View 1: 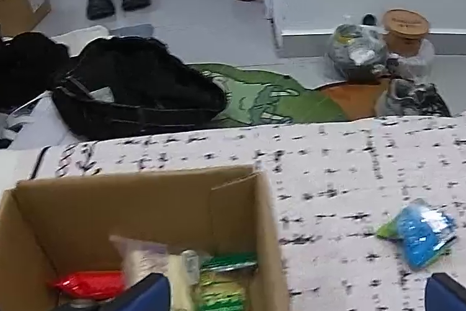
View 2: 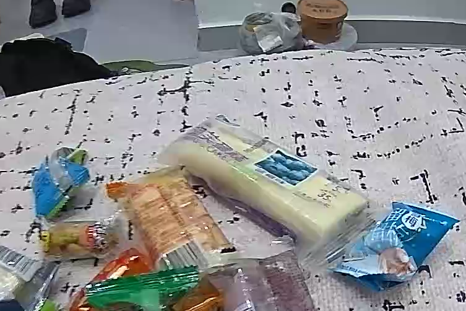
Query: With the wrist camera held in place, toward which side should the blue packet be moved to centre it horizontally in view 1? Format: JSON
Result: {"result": "left"}
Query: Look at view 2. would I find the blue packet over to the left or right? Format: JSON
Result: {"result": "right"}
